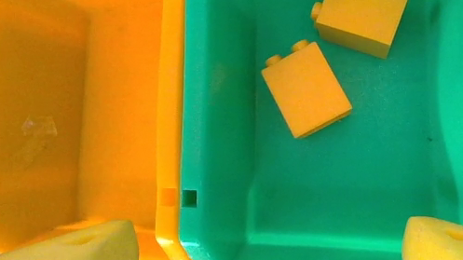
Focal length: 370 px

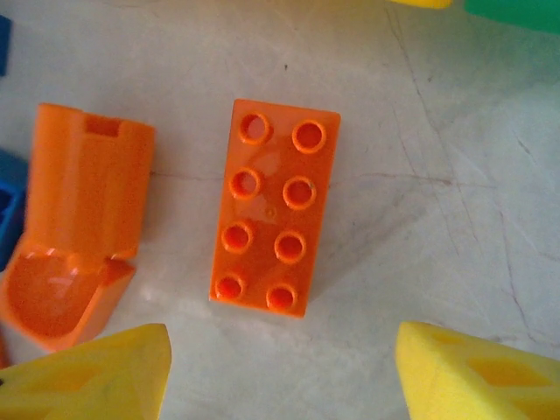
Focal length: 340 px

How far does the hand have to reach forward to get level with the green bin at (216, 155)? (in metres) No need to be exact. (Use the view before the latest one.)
0.06 metres
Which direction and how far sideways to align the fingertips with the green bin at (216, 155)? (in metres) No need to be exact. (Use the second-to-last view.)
Left by 0.02 metres
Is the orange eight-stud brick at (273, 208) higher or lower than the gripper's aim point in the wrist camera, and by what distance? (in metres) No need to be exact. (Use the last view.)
Up by 0.03 metres
